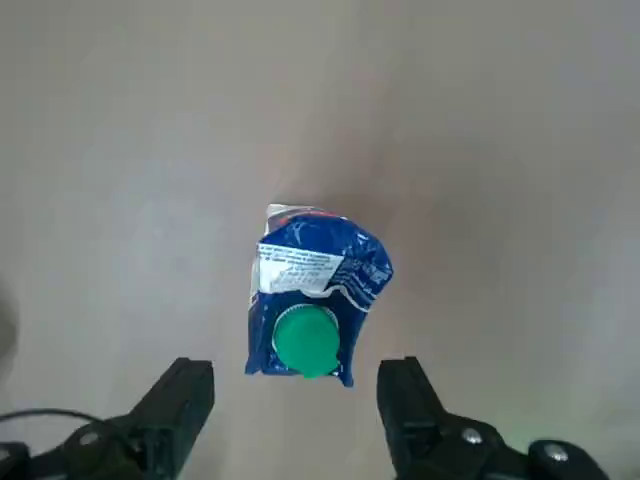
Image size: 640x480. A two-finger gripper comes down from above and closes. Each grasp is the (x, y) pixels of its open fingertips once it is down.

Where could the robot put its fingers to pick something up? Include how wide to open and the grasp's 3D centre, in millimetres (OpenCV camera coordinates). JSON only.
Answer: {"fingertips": [[240, 285], [379, 303]], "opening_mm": 76, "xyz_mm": [-6, 27, 207]}

